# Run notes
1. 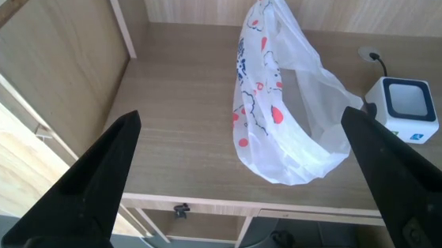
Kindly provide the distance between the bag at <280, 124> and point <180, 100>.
0.234 metres
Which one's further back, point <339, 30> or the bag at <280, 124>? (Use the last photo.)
point <339, 30>
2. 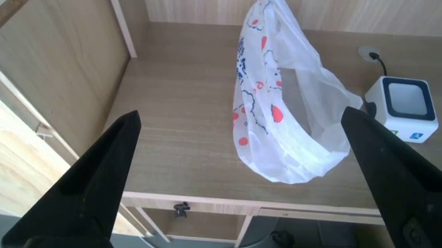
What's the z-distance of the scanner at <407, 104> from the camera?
0.484 metres
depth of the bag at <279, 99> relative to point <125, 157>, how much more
0.271 metres
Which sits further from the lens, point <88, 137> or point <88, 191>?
point <88, 137>
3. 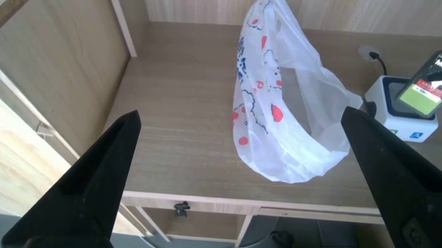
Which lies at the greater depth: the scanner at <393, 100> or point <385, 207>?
the scanner at <393, 100>
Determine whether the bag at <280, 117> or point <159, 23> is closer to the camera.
the bag at <280, 117>
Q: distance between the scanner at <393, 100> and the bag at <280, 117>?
0.251 metres
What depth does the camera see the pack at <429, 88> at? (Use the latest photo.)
0.427 metres
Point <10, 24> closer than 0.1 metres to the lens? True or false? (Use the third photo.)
false
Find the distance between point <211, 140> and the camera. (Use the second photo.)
0.491 metres
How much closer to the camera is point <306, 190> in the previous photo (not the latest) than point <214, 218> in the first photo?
0.541 metres
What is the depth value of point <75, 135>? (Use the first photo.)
0.446 metres
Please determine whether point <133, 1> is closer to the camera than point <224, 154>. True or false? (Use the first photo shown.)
false
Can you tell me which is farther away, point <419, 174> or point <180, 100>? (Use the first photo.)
point <180, 100>
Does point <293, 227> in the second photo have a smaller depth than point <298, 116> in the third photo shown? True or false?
false
